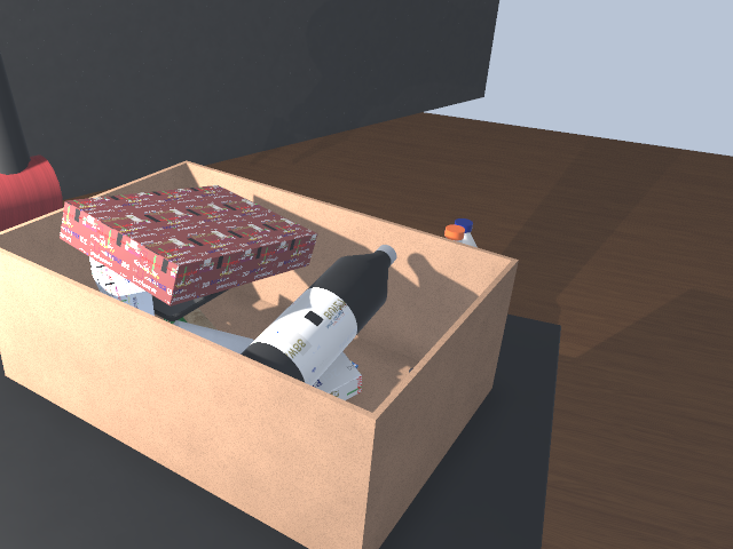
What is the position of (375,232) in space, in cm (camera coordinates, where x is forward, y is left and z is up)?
(105.1, -1.2, 6.3)

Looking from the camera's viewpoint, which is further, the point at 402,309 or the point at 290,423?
the point at 402,309

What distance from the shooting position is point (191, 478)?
33.34 inches

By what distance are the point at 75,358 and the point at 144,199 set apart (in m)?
0.231

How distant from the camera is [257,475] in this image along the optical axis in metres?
0.775

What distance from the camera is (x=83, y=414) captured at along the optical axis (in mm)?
923

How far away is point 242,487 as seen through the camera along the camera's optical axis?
2.624ft

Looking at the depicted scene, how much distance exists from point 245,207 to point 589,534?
58.14 inches

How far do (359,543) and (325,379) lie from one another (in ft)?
0.722

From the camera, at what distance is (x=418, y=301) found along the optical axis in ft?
3.480

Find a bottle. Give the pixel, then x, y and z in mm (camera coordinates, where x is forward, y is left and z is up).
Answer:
[325, 317], at (845, 50, -52)

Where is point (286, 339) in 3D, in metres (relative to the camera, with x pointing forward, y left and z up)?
(0.807, 0.093, -0.075)

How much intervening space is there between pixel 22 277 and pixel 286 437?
0.416 m

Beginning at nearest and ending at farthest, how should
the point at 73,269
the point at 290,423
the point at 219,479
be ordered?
1. the point at 290,423
2. the point at 219,479
3. the point at 73,269

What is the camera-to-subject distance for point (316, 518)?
0.751 meters

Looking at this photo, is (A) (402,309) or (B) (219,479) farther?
(A) (402,309)

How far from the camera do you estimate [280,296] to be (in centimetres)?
120.5

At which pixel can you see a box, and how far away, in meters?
[186,240], 0.848 meters

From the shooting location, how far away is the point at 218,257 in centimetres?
83.2
